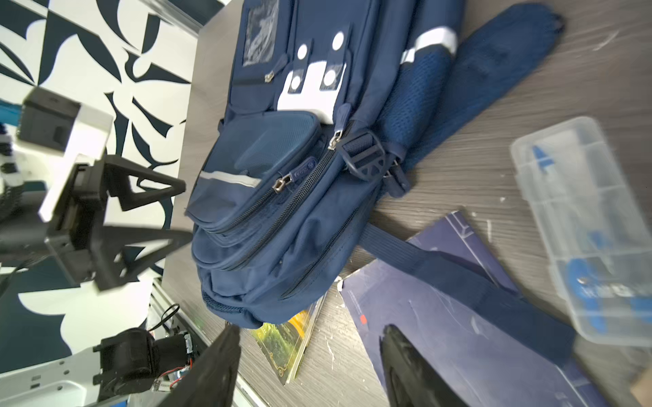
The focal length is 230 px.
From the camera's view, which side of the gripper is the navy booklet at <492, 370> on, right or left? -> right
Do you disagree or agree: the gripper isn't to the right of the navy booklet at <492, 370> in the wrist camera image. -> agree
